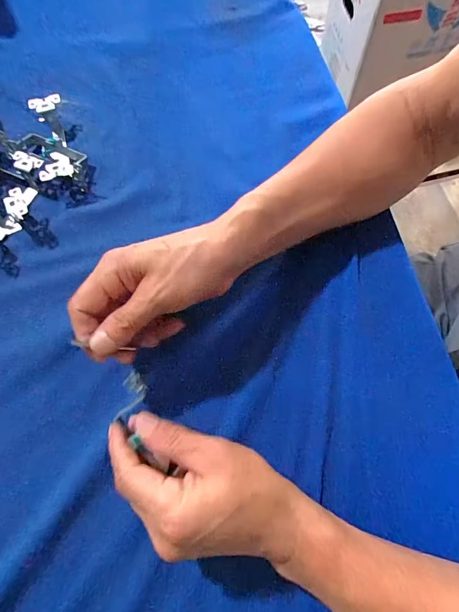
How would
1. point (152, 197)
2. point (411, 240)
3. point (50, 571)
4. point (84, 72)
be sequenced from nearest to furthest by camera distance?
1. point (50, 571)
2. point (152, 197)
3. point (84, 72)
4. point (411, 240)

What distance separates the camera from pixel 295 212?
1.003 ft

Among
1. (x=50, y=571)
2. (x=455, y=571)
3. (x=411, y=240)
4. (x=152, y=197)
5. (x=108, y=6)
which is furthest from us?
(x=411, y=240)

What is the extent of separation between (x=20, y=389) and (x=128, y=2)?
1.628 feet

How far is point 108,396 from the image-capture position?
0.308 m

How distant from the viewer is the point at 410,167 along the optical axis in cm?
33.3

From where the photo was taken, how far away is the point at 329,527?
0.239 m

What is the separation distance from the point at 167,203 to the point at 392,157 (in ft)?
0.718

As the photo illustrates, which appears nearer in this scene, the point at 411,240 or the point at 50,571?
the point at 50,571

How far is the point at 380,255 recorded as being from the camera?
355 mm

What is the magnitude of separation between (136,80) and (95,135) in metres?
0.084

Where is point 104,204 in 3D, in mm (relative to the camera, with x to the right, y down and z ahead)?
(-130, -105, 375)

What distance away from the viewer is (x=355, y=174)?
1.049 feet

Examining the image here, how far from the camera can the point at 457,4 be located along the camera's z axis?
2.702ft

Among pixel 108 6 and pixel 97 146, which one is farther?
pixel 108 6

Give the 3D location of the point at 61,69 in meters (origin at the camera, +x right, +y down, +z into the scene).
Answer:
(-0.197, -0.277, 0.426)

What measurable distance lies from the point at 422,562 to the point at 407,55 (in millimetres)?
1090

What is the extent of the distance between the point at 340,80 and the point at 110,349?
1.106m

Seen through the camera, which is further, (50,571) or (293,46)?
(293,46)

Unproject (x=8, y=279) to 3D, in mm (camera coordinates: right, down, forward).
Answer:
(-212, -25, 348)

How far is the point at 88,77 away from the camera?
0.429 metres

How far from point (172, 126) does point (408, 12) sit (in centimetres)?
78.9

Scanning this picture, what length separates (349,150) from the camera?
0.320 metres
